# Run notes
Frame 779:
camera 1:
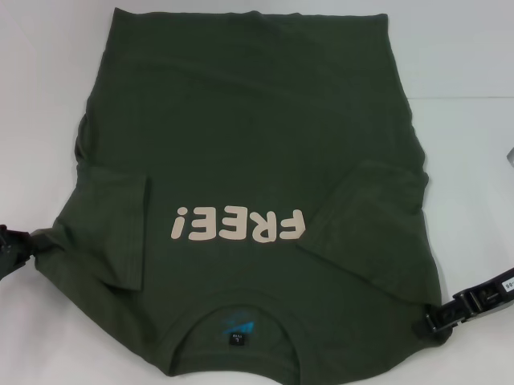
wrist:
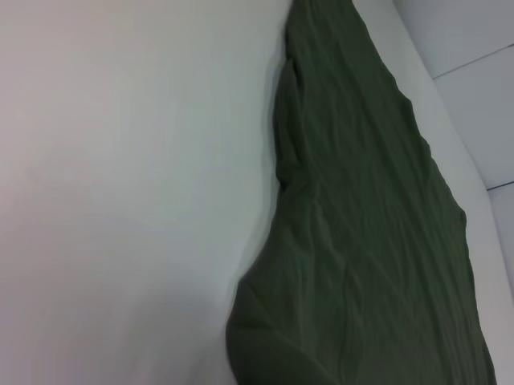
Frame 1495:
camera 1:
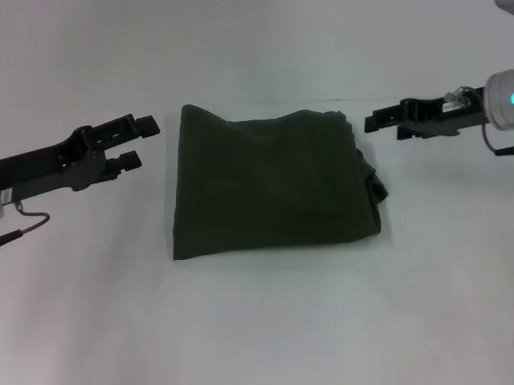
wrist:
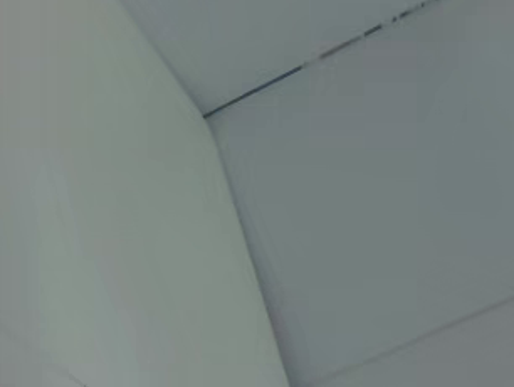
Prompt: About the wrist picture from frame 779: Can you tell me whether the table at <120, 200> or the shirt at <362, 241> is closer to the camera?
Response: The table

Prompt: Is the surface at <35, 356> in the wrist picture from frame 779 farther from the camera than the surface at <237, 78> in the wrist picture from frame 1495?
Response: No

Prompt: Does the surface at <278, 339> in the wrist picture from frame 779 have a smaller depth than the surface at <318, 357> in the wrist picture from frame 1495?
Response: Yes

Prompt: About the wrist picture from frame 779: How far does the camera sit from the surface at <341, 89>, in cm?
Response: 47.6 centimetres

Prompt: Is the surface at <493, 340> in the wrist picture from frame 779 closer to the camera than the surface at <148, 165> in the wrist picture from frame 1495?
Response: Yes

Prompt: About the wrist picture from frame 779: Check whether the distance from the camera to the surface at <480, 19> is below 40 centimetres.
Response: No

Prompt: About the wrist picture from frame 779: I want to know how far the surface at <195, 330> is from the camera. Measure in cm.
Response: 20.2 centimetres

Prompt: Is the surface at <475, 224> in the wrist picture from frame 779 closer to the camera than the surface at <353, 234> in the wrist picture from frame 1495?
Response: Yes

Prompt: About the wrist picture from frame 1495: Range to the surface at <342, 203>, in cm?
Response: 111.5 centimetres

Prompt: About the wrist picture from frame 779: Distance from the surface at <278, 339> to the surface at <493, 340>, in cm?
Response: 61.3 centimetres

